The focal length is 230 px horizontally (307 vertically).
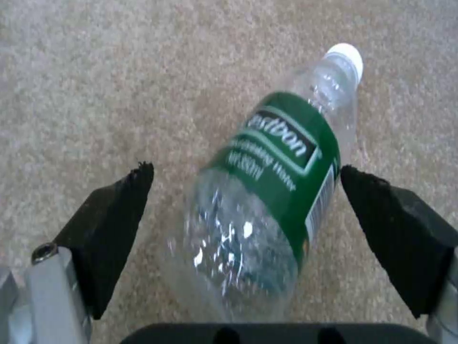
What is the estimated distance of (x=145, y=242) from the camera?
0.453 feet

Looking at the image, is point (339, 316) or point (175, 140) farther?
point (175, 140)

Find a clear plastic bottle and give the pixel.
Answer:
[267, 191]

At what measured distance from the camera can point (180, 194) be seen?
152 mm

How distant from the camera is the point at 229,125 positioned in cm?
18.2

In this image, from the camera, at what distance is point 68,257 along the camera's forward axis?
6.6 centimetres

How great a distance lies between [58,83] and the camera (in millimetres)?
174

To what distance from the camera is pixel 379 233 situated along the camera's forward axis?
0.313 feet

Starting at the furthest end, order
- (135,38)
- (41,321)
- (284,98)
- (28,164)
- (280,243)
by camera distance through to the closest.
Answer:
(135,38), (28,164), (284,98), (280,243), (41,321)

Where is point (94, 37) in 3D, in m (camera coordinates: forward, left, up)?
(0.198, 0.115, 0.087)

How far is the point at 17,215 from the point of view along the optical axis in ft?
0.435

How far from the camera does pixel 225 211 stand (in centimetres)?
9.6

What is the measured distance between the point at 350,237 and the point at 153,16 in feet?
0.728

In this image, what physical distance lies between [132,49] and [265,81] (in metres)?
0.118

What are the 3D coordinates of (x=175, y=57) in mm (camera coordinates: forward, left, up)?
(203, 47, 76)

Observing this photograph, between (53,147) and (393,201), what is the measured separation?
19.1 cm

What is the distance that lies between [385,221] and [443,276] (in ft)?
0.075

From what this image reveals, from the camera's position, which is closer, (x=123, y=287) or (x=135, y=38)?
(x=123, y=287)
